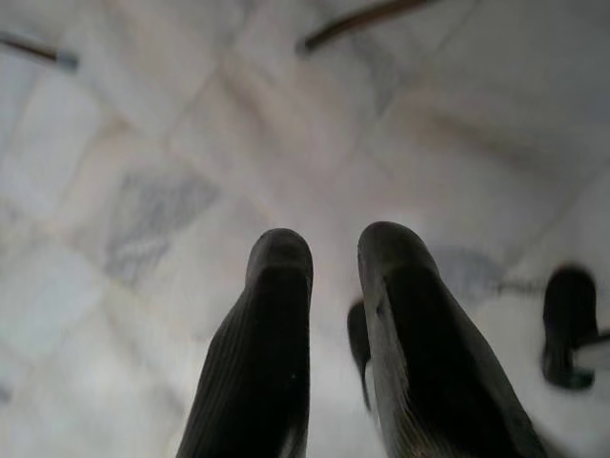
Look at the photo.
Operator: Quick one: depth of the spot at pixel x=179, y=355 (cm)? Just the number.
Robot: 68.1
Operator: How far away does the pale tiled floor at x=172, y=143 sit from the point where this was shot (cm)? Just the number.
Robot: 68.0
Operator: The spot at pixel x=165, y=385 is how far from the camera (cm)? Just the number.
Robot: 68.4
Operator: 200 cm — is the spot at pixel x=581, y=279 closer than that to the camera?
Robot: Yep
